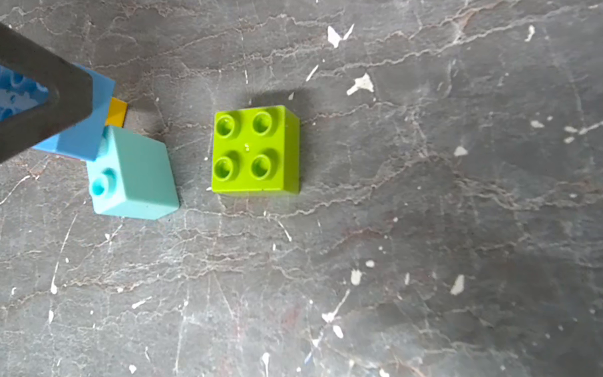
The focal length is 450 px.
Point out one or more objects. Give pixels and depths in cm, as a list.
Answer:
- lime brick (257, 150): 17.3 cm
- light blue brick (134, 180): 18.4 cm

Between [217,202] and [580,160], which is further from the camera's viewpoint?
[217,202]

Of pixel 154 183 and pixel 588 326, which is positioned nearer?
pixel 588 326

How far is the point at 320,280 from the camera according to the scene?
0.18 meters

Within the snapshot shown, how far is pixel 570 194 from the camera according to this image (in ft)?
0.51

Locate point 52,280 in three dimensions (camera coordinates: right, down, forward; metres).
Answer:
(-0.127, 0.043, 0.225)

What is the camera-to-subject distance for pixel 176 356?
7.78 inches

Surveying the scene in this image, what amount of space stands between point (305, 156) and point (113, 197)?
0.263 ft

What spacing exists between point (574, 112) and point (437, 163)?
0.158 feet

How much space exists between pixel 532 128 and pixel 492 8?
0.05 meters

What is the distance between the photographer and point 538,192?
16.0 cm

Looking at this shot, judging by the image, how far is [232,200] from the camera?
197 mm

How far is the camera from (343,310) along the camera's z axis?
177 mm

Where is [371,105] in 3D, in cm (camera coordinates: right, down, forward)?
(2.8, -3.2, 18.1)

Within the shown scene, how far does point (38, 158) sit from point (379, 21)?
191mm

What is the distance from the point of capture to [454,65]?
17.3 cm

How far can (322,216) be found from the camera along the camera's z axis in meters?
0.18

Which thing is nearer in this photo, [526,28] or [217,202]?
[526,28]
